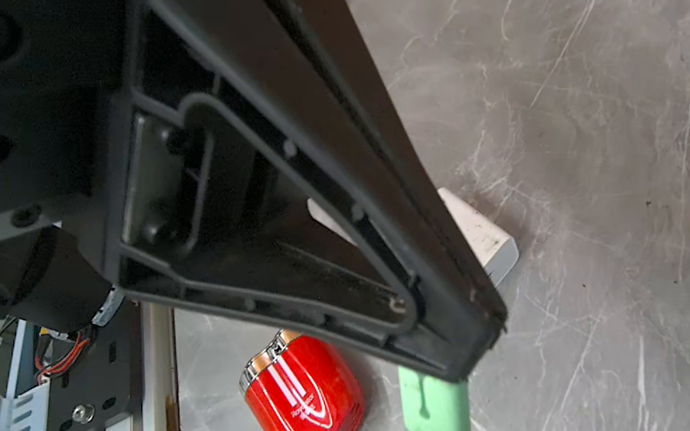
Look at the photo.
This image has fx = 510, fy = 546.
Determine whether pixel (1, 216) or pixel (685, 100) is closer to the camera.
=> pixel (1, 216)
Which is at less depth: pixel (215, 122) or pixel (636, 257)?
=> pixel (215, 122)
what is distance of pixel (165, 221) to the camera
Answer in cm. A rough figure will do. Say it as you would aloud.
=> eleven centimetres
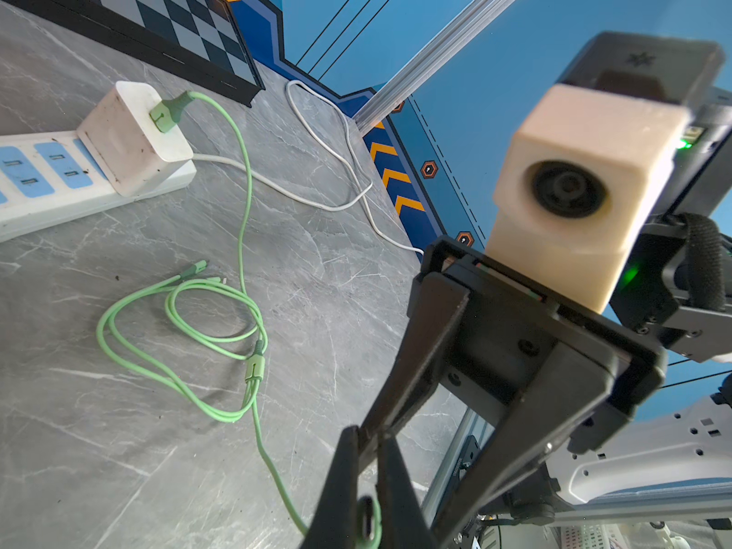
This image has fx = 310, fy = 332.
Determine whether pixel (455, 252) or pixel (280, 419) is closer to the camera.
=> pixel (455, 252)
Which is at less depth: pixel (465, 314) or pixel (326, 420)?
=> pixel (465, 314)
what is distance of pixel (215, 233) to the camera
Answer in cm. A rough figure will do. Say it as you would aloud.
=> thirty-two centimetres
